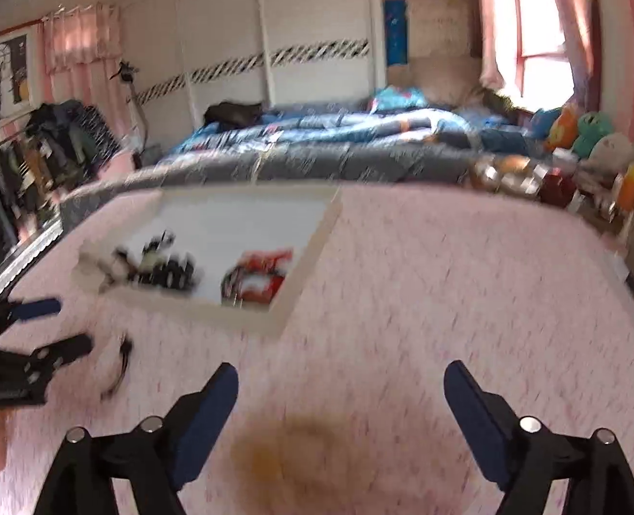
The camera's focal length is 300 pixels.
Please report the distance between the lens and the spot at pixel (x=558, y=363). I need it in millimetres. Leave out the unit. 171
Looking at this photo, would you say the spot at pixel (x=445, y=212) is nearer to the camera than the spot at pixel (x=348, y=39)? Yes.
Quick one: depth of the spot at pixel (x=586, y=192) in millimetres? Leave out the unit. 405
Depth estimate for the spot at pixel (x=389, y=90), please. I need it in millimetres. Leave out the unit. 2093
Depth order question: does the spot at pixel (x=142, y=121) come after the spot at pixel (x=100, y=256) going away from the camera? Yes.
